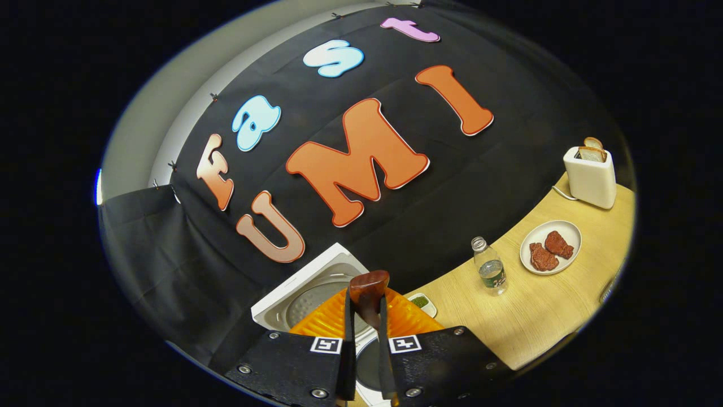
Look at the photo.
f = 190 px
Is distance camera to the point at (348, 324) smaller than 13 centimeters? yes
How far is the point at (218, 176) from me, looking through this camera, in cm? 59.6 centimeters
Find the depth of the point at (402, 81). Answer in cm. 42.7 centimeters
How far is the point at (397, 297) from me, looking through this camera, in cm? 11.5 centimeters
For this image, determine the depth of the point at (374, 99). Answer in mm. 458 millimeters
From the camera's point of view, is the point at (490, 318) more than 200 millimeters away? yes
